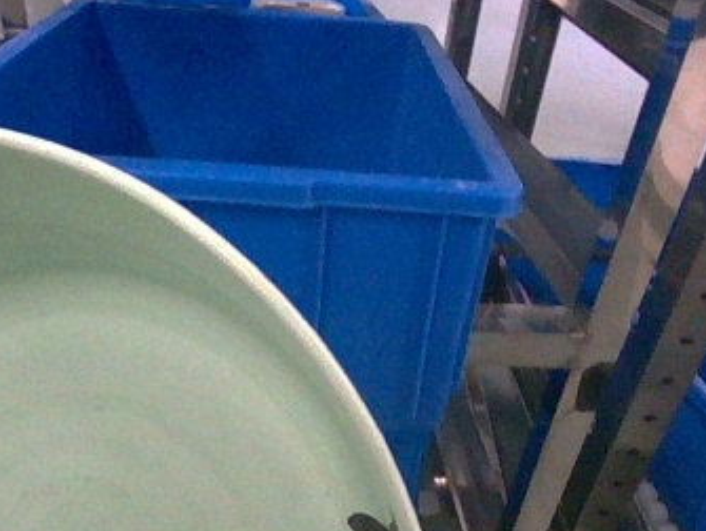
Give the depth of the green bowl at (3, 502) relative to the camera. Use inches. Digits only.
4.8
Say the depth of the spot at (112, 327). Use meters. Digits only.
0.116
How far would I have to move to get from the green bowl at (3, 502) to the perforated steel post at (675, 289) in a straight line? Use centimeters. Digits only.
69.1
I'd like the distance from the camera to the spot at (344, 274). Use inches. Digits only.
19.1
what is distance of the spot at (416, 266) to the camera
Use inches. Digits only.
19.2
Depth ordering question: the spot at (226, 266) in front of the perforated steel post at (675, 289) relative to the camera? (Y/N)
Y
